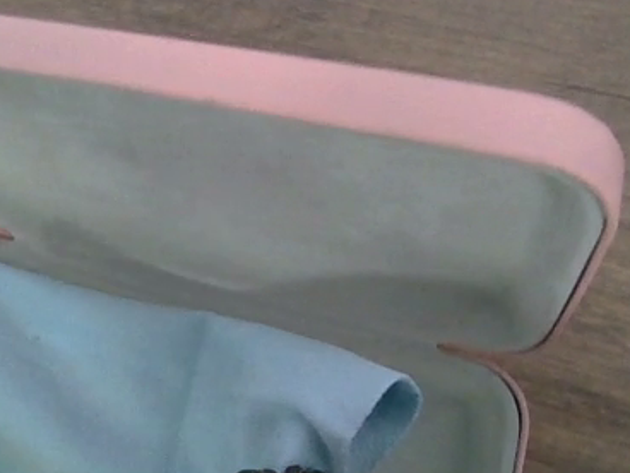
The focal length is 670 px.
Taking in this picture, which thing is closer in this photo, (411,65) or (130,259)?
(130,259)

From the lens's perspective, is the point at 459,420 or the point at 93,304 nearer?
the point at 93,304

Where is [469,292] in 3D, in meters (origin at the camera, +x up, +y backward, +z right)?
(-0.012, -0.148, 0.034)

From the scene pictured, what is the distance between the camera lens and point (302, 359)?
0.349 feet

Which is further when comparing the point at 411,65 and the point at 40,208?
the point at 411,65

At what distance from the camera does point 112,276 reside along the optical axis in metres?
0.178

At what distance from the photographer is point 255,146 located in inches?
5.27

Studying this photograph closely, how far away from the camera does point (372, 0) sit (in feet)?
0.742

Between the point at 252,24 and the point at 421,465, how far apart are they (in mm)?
151

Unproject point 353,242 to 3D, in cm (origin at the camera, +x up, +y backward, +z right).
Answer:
(-0.1, -14.9, 0.8)

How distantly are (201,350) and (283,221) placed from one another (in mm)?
44

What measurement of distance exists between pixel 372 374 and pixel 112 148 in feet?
0.273

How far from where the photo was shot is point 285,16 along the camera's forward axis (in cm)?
22.7

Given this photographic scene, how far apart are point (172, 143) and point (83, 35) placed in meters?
0.029

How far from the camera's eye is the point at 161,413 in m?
0.113

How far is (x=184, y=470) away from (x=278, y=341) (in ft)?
0.088

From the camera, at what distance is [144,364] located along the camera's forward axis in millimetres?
117

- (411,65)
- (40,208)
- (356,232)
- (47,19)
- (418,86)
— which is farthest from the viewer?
(47,19)

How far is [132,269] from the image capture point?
178mm

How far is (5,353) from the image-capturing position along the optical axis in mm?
118

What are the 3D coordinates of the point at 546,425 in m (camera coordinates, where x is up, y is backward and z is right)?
(-0.045, -0.161, 0.055)

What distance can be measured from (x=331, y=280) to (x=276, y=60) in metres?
0.064

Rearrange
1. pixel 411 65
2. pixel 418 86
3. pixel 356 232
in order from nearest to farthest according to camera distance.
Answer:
pixel 418 86, pixel 356 232, pixel 411 65
